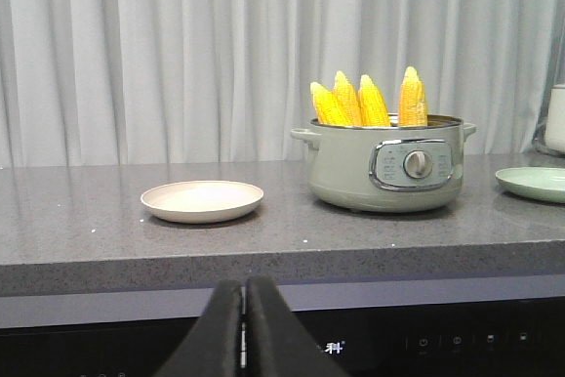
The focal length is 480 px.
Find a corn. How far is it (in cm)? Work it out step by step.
Pixel: (414, 106)
Edge pixels: (400, 96), (424, 96)
Size in pixels = 424 - 400 = 24 px
True size ~ 3.9 cm
Distance = focal length * true size / size in pixels = 480 * 3.9 / 24 = 78.0 cm
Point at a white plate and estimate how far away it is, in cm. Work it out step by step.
Pixel: (190, 200)
Edge pixels: (142, 202), (260, 202)
Size in pixels = 260 - 142 = 118 px
True size ~ 18.4 cm
Distance = focal length * true size / size in pixels = 480 * 18.4 / 118 = 74.8 cm
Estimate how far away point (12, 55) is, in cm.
112.2
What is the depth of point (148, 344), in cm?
61.5
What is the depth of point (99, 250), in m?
0.609
